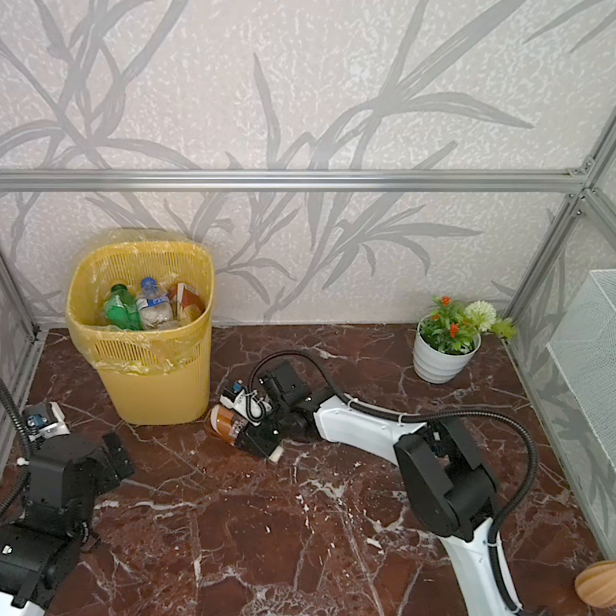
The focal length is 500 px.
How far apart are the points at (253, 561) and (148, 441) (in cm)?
32.4
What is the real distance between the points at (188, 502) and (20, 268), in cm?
65.1
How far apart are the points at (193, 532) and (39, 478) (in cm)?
43.9
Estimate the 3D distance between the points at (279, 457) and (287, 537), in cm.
15.4
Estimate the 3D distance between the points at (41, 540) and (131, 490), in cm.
45.9
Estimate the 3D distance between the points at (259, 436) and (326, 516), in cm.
19.4
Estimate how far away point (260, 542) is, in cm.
89.8
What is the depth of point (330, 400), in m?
0.76
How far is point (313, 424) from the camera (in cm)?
75.5
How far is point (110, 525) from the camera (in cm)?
91.9
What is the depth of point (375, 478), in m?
0.97
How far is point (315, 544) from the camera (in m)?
0.89
